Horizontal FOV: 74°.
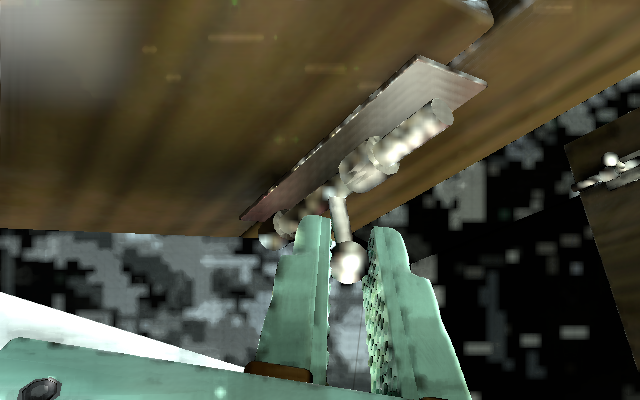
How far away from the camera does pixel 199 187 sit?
15.1 centimetres

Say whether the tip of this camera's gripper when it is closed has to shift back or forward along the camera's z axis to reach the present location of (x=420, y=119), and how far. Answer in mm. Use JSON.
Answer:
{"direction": "back", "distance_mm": 38}

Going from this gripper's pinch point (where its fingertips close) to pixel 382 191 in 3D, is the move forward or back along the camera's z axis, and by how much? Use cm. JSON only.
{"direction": "forward", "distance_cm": 3.0}

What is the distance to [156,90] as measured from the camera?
10.1 cm

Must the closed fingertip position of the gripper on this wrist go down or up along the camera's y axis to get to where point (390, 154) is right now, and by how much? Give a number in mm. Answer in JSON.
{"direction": "up", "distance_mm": 29}

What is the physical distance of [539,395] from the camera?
1007mm

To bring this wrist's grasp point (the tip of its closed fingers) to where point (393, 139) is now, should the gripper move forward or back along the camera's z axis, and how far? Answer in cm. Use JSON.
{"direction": "back", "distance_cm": 3.1}

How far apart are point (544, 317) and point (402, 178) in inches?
43.20

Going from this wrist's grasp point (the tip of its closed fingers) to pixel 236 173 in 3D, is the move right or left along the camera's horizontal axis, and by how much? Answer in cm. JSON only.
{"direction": "left", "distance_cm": 3.8}

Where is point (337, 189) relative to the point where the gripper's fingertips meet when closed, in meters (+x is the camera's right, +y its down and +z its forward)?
(-0.004, -0.020, -0.009)

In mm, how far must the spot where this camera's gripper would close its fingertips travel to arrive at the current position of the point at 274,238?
35

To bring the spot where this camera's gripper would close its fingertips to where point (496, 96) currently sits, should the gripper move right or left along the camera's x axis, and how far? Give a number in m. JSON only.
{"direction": "right", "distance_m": 0.043}

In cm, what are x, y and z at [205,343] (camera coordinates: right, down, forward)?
(-29.3, 36.8, 109.5)

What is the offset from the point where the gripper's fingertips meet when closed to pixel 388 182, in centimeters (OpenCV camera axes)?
(1.8, -2.3, 2.2)

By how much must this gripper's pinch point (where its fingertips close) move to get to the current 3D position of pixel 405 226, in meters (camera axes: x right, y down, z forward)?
(0.275, 0.072, 1.268)

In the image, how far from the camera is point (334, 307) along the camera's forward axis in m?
1.356

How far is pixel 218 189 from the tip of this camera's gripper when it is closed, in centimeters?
5.0

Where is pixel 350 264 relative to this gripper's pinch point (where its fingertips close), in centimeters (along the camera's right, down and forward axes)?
(0.0, 0.4, -1.9)

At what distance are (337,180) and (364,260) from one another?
0.091ft

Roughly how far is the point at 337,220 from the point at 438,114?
0.163 feet
